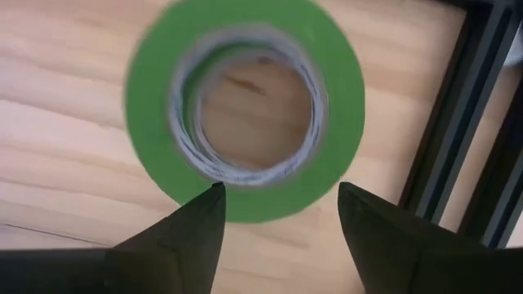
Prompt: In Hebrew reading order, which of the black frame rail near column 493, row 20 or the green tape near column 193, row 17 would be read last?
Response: the green tape

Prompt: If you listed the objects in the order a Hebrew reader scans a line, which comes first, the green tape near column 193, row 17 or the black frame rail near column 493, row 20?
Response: the black frame rail

